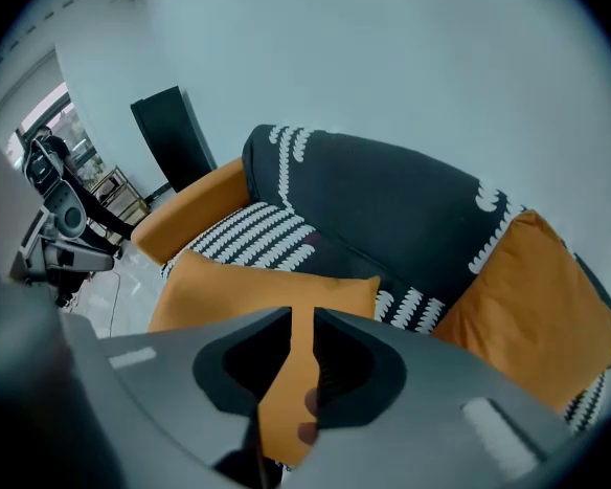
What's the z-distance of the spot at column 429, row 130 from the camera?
0.219 meters
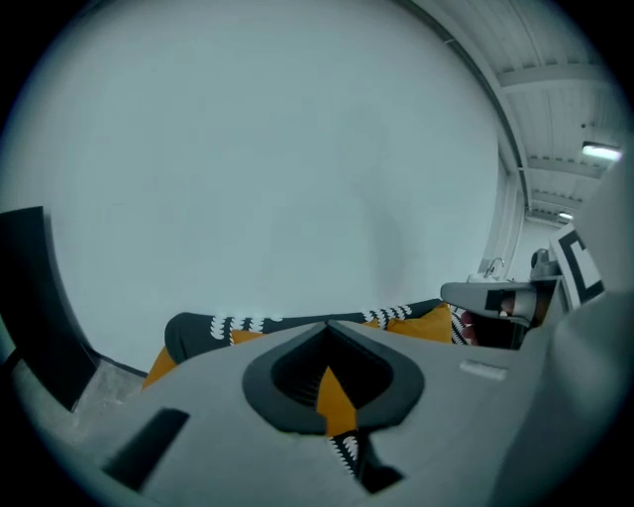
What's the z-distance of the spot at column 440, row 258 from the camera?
0.735 meters
